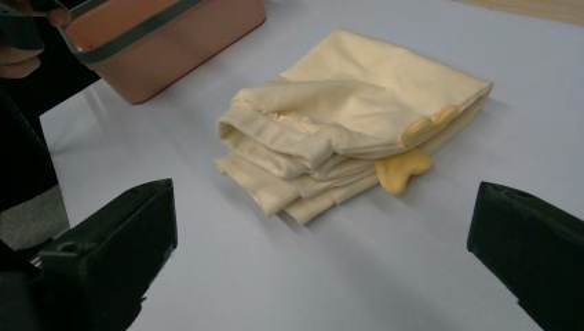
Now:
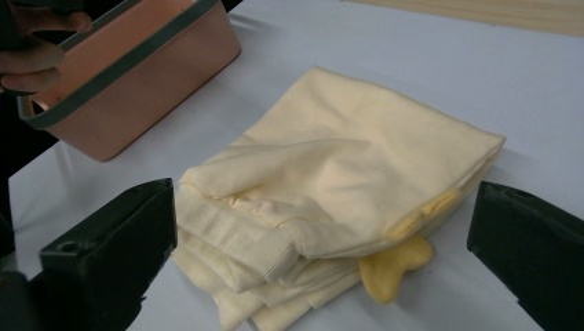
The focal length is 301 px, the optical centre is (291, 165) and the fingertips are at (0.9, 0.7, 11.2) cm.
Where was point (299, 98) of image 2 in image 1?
[327, 50]
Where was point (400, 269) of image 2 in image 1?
[407, 171]
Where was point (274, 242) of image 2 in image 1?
[315, 139]
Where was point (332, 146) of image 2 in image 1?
[355, 86]
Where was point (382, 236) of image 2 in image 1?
[397, 141]
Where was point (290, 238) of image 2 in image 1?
[328, 136]
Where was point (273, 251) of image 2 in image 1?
[315, 144]
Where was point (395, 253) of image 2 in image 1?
[404, 160]
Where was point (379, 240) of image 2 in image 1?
[395, 144]
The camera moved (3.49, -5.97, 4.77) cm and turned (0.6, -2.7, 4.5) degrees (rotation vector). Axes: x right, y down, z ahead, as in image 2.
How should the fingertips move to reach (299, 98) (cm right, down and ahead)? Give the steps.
In image 1: (327, 50)
Lens distortion: small
Without the rotation = (327, 50) rotated by (-0.6, 2.7, -4.5) degrees = (332, 50)
Disparity in y = 50 - 98 = -48 px
Pixels from centre = 50 - 165 = -115 px
Depth = (focal length · move down - pixels from centre · move ahead) / disparity = (301 · (-5.97) - (-115) · 4.77) / (-48) = (-1796.97 - (-548.55)) / (-48) = -1248.42 / (-48) = 26.0 cm
Right of the camera = (x - centre x) · depth / focal length = (299 - 291) · 26.0 / 301 = 0.7 cm
Down from the camera = (y - centre y) · depth / focal length = (98 - 165) · 26.0 / 301 = -5.8 cm
Offset = (right, down, depth) - fingertips = (0.7, -5.8, 26.0) - (0.9, 0.7, 11.2) = (-0.2, -6.5, 14.8) cm
Would closing now pinch that exact spot? no
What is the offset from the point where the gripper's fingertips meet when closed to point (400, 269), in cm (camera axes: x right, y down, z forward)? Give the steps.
In image 1: (407, 171)
Lens distortion: small
Without the rotation = (407, 171) rotated by (-0.6, 2.7, -4.5) degrees = (424, 164)
Disparity in y = 164 - 269 = -105 px
Pixels from centre = 164 - 165 = -1 px
Depth = (focal length · move down - pixels from centre · move ahead) / disparity = (301 · (-5.97) - (-1) · 4.77) / (-105) = (-1796.97 - (-4.77)) / (-105) = -1792.2 / (-105) = 17.1 cm
Right of the camera = (x - centre x) · depth / focal length = (400 - 291) · 17.1 / 301 = 6.2 cm
Down from the camera = (y - centre y) · depth / focal length = (269 - 165) · 17.1 / 301 = 5.9 cm
Offset = (right, down, depth) - fingertips = (6.2, 5.9, 17.1) - (0.9, 0.7, 11.2) = (5.3, 5.2, 5.9) cm
Would closing now pinch that exact spot? no
